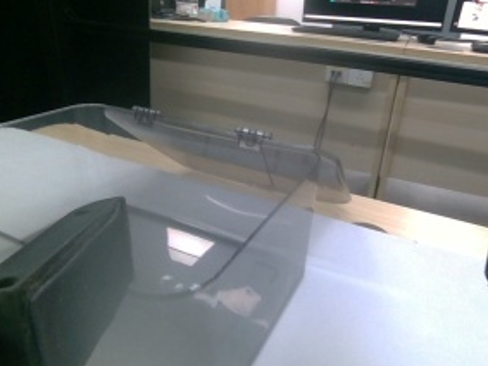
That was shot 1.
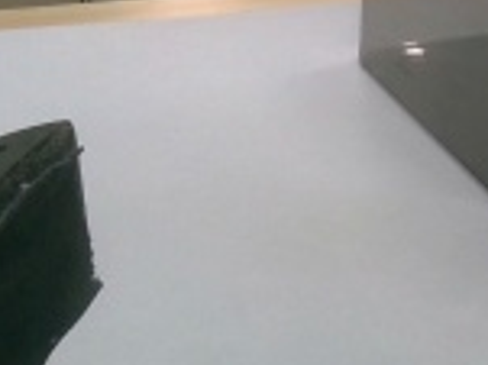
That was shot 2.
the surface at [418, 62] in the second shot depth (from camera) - 29 cm.
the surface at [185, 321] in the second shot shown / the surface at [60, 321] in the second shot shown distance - 13 cm.
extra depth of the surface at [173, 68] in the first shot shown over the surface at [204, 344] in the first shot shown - 151 cm.
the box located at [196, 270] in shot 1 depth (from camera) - 30 cm.
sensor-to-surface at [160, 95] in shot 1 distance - 178 cm.
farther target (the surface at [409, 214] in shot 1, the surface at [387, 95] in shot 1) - The surface at [387, 95] in shot 1.
